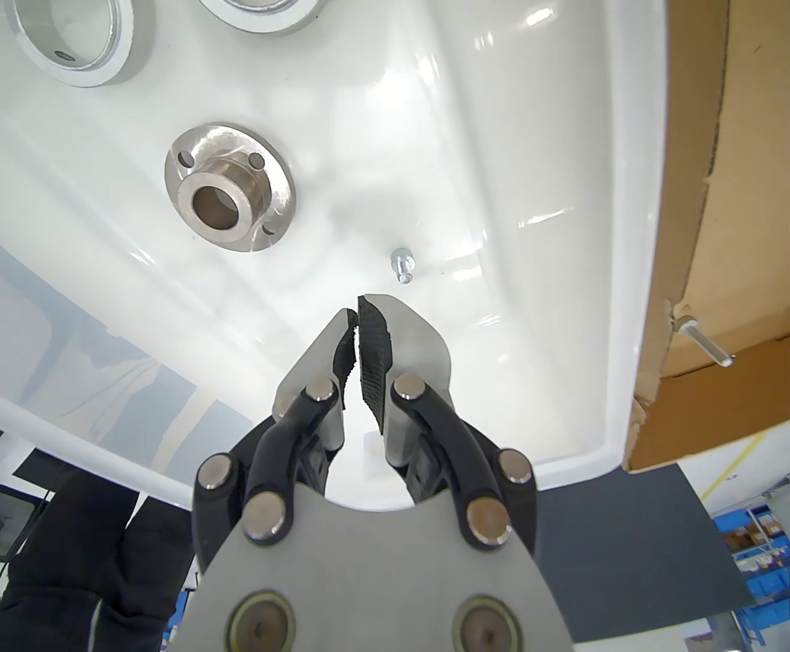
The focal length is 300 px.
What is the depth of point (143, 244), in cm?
15.4
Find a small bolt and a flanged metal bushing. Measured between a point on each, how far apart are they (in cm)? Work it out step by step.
Small bolt: at (403, 265), depth ≈ 16.0 cm
Flanged metal bushing: at (228, 185), depth ≈ 12.0 cm
Offset in the image plane ≈ 7.8 cm
Depth offset = 16.0 − 12.0 = 4.0 cm
Total distance = √(offset in the image plane² + depth offset²) = √(7.8² + 4.0²) = 8.8 cm
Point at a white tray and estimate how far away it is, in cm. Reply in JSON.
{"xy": [494, 123], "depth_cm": 12.3}
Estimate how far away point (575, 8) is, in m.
0.09
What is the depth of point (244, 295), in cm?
17.9
